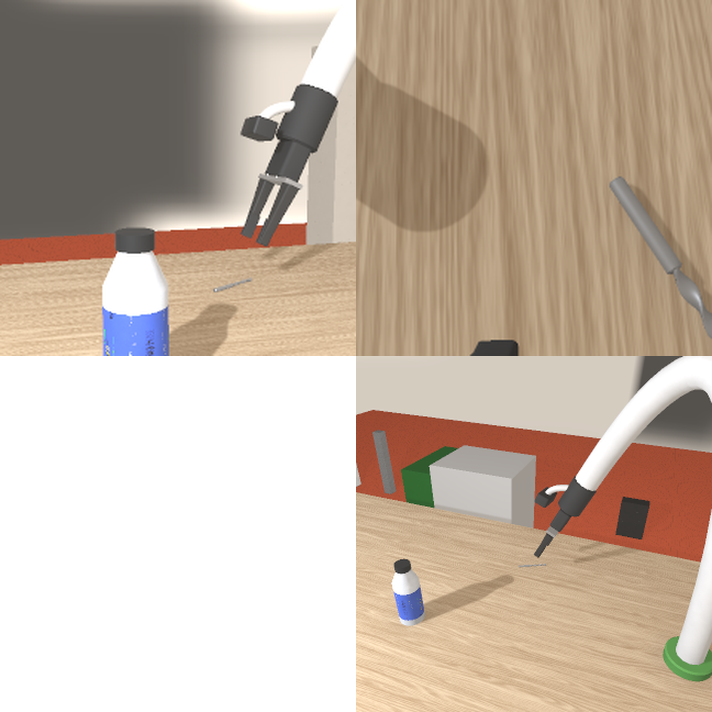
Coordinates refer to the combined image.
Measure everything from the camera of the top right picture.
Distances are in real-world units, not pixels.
The distance from the spot at pixel column 504, row 294 to the spot at pixel column 669, row 144 is 6.6 cm.
The estimated depth of the spot at pixel column 658, row 312 from the camera is 18.4 cm.
In this image, the depth of the spot at pixel column 669, row 144 is roughly 19.7 cm.
The camera depth at the spot at pixel column 518, row 268 is 19.5 cm.
The depth of the spot at pixel column 490, row 90 is 21.3 cm.
The real-world distance between the spot at pixel column 518, row 268 and the spot at pixel column 688, row 340 is approximately 5.3 cm.
The spot at pixel column 688, row 340 lies at roughly 18.0 cm from the camera.
From the lens, the spot at pixel column 504, row 294 is about 19.3 cm away.
